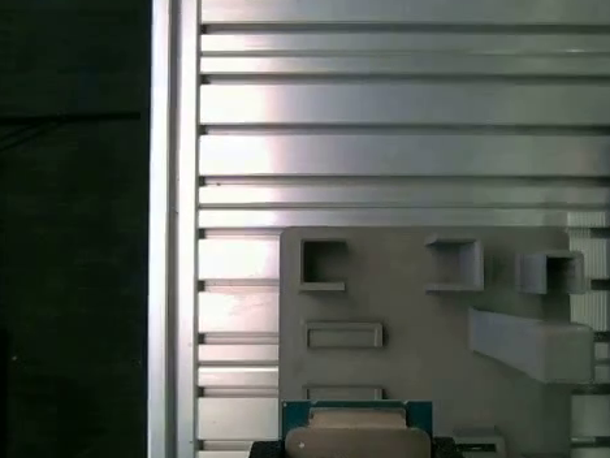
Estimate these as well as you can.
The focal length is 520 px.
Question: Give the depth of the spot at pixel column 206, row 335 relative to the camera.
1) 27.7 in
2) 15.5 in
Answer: 2)

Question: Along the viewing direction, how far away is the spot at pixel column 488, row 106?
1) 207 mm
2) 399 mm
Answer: 2)

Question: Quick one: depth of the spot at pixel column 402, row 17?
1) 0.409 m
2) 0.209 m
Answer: 1)

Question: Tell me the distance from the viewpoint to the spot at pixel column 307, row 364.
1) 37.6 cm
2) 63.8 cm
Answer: 1)

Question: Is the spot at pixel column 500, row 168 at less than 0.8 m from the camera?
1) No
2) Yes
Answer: 2)

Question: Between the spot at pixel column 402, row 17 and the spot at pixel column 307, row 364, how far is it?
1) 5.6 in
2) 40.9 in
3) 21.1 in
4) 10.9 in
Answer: 4)

